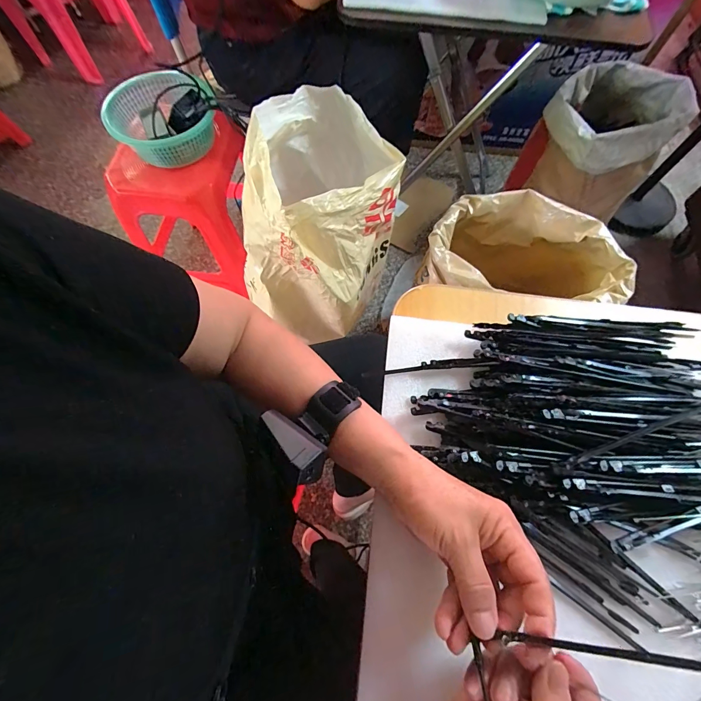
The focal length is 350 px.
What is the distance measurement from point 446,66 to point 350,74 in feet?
1.43

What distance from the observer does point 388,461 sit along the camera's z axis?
0.28 m

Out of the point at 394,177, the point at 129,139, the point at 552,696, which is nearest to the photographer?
the point at 552,696

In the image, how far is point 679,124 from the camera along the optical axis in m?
0.88

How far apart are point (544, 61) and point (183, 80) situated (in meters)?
1.15

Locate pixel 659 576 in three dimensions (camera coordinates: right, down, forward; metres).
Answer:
(0.258, 0.188, 0.288)

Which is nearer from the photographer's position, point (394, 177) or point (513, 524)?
point (513, 524)

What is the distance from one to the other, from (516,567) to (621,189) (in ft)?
3.91

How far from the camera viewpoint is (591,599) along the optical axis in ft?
0.93

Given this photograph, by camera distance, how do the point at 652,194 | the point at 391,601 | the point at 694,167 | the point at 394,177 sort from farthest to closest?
the point at 694,167 → the point at 652,194 → the point at 394,177 → the point at 391,601

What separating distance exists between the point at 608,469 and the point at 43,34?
2.68 meters

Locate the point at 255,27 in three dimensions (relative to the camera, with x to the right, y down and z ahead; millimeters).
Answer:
(-218, -744, 795)

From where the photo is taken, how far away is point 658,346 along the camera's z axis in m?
0.36

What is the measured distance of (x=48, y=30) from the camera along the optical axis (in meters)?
1.63

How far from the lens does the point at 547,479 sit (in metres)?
0.28

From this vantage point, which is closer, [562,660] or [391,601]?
[562,660]

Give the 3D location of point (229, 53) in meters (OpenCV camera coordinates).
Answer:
(-0.305, -0.750, 0.870)

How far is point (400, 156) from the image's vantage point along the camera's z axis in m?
0.68

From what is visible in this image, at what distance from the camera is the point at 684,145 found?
1.14m

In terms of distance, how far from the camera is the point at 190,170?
2.754 ft

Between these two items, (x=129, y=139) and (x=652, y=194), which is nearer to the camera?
(x=129, y=139)

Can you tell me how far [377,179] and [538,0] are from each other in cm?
47.2

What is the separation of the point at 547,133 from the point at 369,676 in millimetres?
1229
